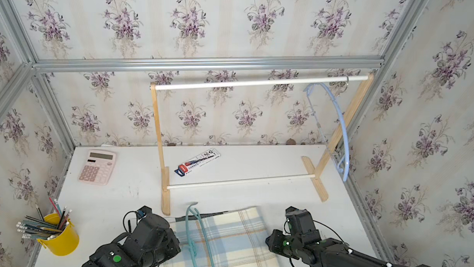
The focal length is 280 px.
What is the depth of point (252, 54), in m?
0.98
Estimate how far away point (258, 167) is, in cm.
115.0
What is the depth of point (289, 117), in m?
1.19
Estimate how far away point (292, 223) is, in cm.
74.4
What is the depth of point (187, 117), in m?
1.18
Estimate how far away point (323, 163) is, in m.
1.03
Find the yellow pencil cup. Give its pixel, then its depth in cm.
(65, 243), 86.8 cm
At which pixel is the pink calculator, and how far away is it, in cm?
(97, 167), 113.1 cm
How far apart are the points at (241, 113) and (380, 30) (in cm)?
52.6
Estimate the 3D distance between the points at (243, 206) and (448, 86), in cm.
68.3
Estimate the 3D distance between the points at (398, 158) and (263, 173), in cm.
46.2
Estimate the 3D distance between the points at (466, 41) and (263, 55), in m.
0.53
